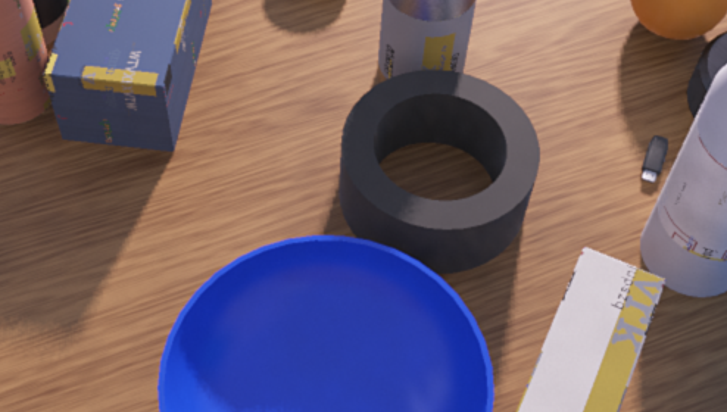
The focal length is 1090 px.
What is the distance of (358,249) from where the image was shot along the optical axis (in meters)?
0.590

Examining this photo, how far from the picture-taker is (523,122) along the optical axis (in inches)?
24.88

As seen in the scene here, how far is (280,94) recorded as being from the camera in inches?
27.47

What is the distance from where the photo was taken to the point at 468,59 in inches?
28.38

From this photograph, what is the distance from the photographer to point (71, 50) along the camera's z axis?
2.062 ft

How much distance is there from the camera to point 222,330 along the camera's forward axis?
58.3cm

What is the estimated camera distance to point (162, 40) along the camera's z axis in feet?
2.086
